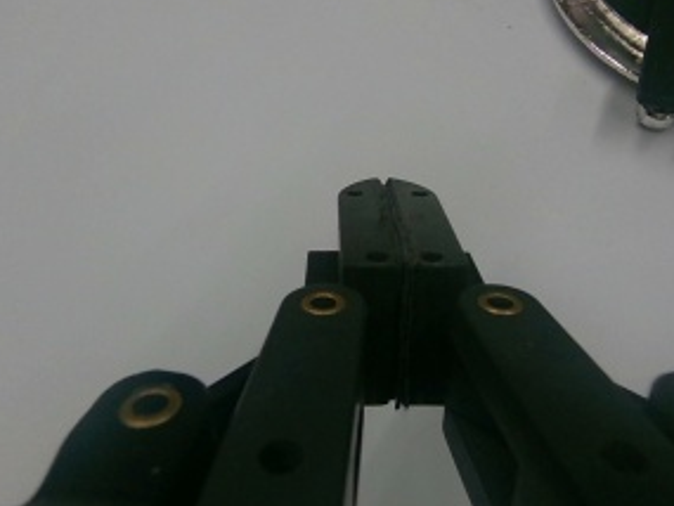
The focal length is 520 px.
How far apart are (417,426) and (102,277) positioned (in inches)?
3.91

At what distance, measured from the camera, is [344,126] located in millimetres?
175

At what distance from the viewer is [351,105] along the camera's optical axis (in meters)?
0.181

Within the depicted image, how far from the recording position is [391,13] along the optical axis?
8.17 inches

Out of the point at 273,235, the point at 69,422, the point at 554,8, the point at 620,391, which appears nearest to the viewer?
the point at 620,391

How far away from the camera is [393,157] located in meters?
0.165

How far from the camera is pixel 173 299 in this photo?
0.478 feet

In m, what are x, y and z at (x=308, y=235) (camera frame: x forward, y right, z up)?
(0.153, -0.008, 0.005)

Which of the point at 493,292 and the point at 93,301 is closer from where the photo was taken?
the point at 493,292

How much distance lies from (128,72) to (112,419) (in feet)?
0.598

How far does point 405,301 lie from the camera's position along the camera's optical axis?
83 mm

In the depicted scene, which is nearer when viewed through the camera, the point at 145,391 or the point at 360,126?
the point at 145,391

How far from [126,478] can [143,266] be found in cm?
11.1

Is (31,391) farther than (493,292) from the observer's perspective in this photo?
Yes

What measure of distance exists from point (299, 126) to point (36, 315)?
3.93 inches

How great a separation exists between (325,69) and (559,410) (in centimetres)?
16.5

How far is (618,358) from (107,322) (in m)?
0.134

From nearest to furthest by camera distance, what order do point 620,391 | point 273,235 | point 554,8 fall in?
point 620,391 < point 273,235 < point 554,8

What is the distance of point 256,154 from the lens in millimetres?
173

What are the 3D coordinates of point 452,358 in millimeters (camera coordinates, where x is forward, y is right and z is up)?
(81, 18, -17)

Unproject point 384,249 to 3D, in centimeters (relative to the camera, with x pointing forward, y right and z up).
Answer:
(8.7, 0.8, 0.1)

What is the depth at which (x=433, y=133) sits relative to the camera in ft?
0.553

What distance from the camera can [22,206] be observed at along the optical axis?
0.172m
